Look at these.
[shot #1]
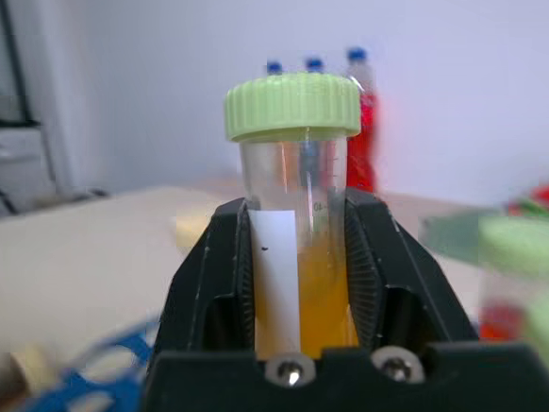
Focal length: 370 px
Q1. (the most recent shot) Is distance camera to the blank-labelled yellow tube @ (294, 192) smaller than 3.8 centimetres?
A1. No.

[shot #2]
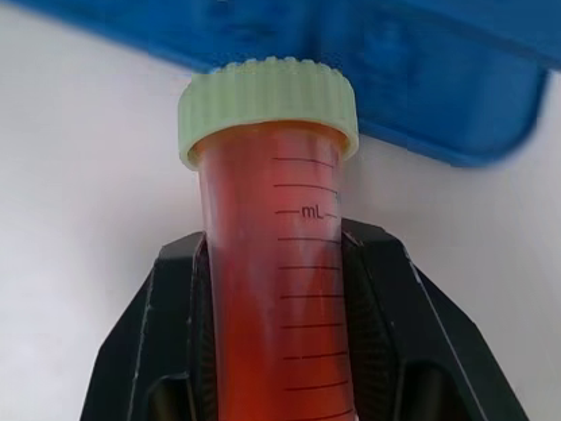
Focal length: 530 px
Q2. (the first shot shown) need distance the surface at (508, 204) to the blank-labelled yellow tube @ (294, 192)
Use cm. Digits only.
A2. 57.7

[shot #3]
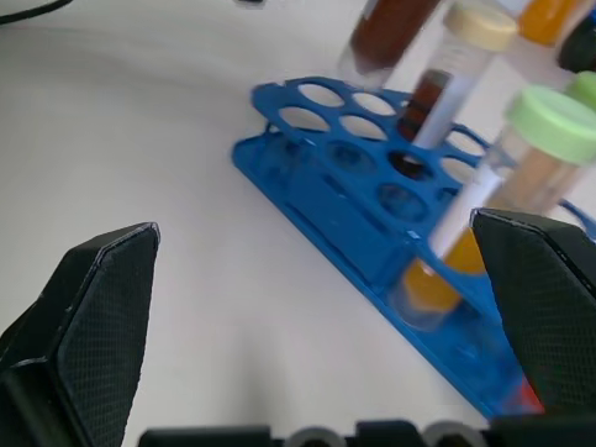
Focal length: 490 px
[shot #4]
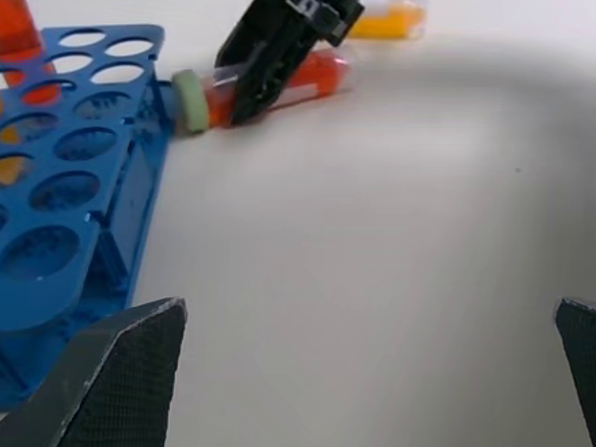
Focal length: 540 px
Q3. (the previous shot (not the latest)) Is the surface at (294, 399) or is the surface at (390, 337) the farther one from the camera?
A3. surface at (390, 337)

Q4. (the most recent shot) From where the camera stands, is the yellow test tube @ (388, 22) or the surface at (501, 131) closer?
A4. surface at (501, 131)

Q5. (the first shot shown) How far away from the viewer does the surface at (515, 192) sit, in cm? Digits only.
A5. 54.1

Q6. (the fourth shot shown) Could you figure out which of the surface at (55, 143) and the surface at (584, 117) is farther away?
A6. surface at (584, 117)

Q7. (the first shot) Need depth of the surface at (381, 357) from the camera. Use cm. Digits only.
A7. 6.1

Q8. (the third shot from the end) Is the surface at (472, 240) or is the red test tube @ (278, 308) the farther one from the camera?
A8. surface at (472, 240)

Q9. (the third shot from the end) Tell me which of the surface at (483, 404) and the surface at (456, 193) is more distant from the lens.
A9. surface at (456, 193)

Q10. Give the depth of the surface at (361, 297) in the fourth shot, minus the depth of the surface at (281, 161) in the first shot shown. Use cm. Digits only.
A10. 14.5

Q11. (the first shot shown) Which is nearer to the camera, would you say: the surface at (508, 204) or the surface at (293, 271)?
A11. surface at (293, 271)

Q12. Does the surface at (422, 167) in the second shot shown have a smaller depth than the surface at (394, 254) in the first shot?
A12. No.

